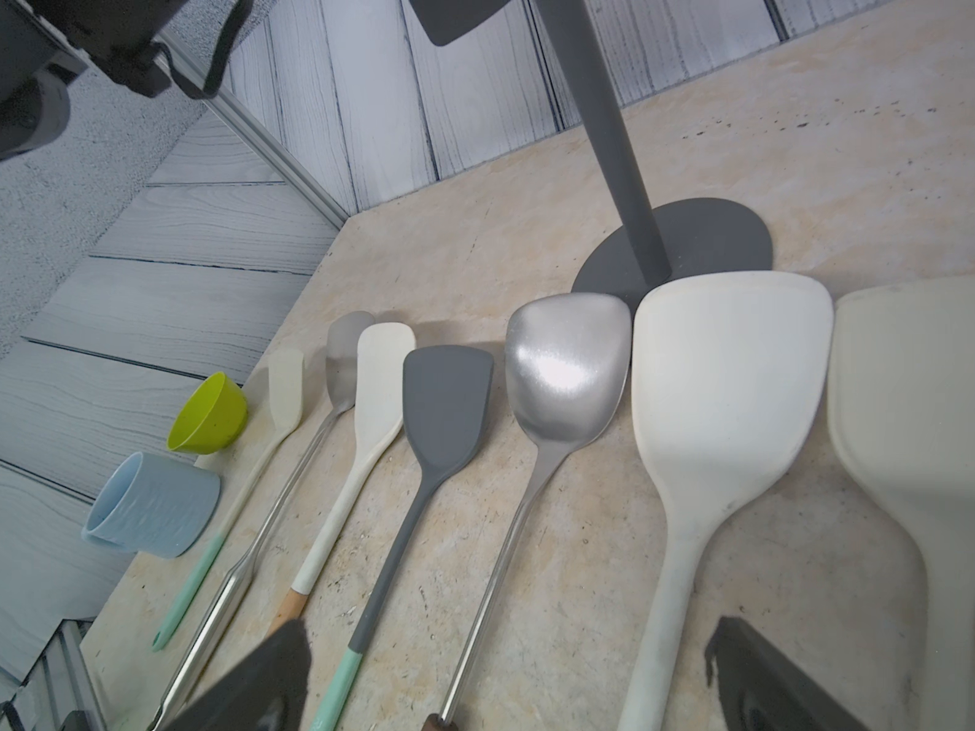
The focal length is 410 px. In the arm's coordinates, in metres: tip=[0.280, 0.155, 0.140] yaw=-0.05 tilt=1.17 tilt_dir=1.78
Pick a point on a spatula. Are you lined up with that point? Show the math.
Spatula: at (971, 387)
Going straight down, the gripper lands at: (661, 671)
Gap right in the picture ≈ 0.138 m
Gap up in the picture ≈ 0.080 m
Picture right, in the arm's axes = (cos(yaw), sin(yaw)) = (cos(-0.05), sin(-0.05)) = (0.999, -0.050)
Picture up, in the arm's axes = (-sin(yaw), cos(yaw)) = (0.050, 0.999)
Move = gap right · picture right + gap up · picture up = 0.138 · (0.999, -0.050) + 0.080 · (0.050, 0.999) = (0.142, 0.073) m
New position = tip + move = (0.280, 0.155) + (0.142, 0.073) = (0.422, 0.228) m
Distance to move = √(0.142² + 0.073²) = 0.160 m
Lined up (within 0.02 m)? 0.160 ≥ 0.02, so no
